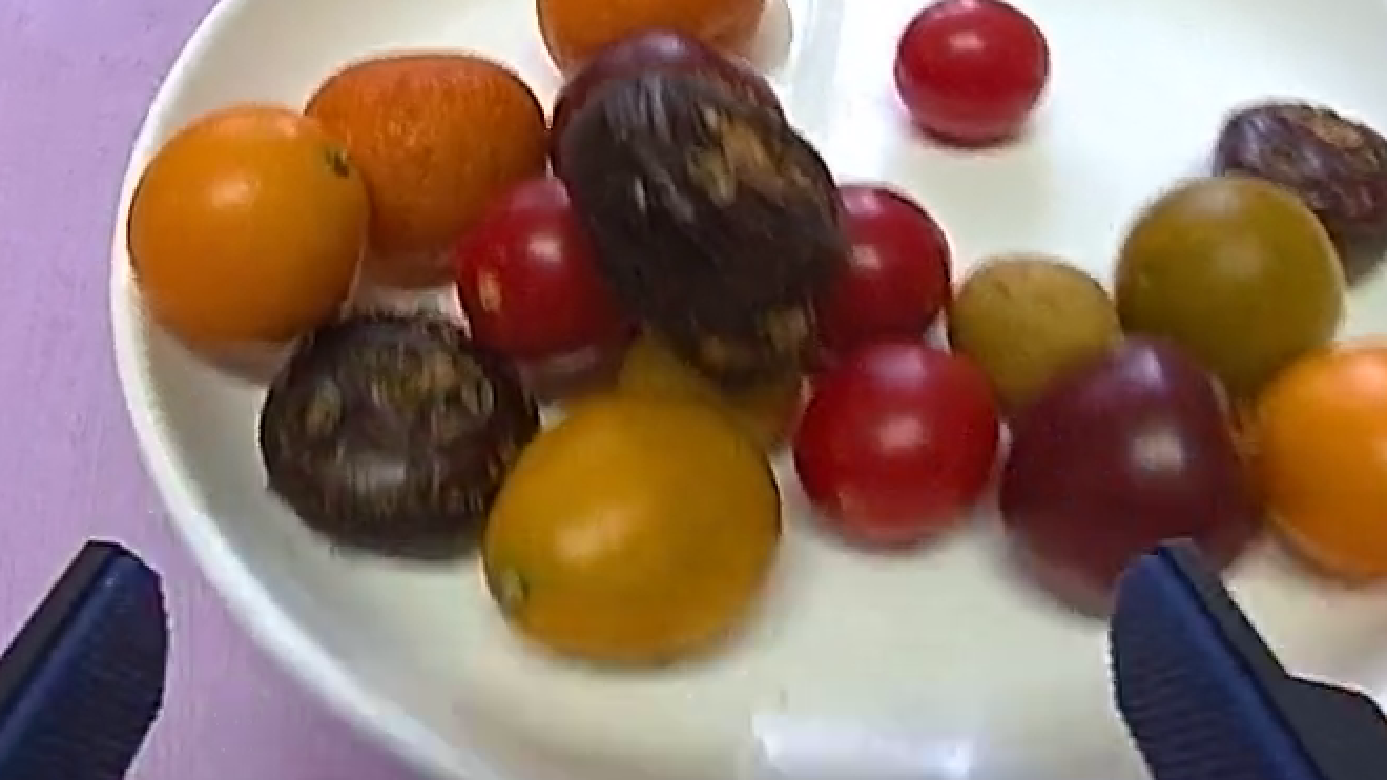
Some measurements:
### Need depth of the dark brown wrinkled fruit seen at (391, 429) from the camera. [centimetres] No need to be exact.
Looks like 18 cm.

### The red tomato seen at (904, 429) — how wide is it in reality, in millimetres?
Looks like 30 mm.

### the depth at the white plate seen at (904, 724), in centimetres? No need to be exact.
17 cm from the camera.

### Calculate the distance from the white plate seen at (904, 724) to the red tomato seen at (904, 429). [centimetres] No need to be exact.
4 cm

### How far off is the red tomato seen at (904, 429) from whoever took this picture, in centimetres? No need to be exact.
It's about 18 cm away.

